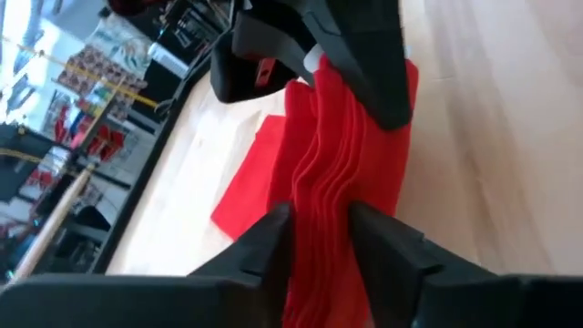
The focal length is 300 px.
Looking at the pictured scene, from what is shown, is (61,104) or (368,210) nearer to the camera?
(368,210)

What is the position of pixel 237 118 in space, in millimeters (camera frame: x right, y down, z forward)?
(-75, -65, 392)

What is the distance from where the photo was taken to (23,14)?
3.127 m

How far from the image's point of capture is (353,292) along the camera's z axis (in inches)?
4.03

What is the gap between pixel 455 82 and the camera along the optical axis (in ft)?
0.551

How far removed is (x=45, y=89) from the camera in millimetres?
2859

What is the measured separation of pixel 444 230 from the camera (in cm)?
13.2

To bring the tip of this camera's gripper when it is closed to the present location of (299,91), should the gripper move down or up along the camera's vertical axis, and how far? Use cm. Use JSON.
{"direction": "up", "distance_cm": 4.9}

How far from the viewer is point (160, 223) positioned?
404mm

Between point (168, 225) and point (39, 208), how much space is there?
257.1cm

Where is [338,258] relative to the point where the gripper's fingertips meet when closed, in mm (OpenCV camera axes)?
(5, 11, -11)

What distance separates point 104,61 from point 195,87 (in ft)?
10.384

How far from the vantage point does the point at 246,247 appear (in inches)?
2.71

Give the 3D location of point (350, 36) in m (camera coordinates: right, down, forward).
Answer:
(0.020, -0.047, 0.104)

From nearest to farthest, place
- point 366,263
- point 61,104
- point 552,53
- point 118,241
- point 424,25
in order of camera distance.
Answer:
point 366,263 → point 552,53 → point 424,25 → point 118,241 → point 61,104

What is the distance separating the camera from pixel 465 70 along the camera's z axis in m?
0.167

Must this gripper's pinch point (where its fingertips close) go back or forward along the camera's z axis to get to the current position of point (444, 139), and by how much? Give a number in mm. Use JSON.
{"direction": "forward", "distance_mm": 46}

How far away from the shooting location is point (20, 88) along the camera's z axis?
277.1cm

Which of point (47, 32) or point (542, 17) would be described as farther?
point (47, 32)

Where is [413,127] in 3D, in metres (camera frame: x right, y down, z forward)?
(0.071, -0.024, 0.175)

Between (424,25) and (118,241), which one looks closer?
(424,25)

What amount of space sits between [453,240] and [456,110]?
7.2cm

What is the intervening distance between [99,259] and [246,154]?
1.244 feet

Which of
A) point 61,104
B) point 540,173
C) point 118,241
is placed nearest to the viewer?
point 540,173

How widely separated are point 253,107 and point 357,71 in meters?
0.277

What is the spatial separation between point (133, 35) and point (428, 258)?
4113mm

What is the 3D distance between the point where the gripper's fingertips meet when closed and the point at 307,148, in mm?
27
